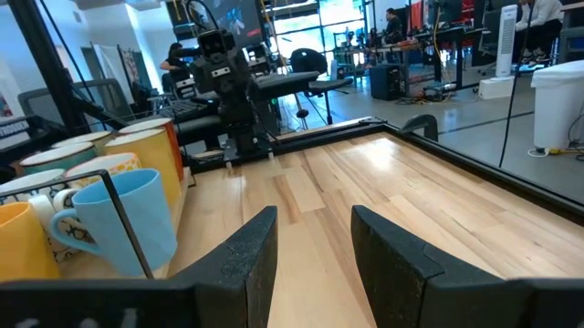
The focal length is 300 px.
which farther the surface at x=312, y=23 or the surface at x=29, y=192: surface at x=312, y=23
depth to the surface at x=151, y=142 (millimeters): 441
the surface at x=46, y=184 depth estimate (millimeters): 338
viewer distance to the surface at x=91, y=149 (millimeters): 439
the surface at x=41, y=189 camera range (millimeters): 346
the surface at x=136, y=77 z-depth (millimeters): 4696
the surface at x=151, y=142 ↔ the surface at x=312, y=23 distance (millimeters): 4725
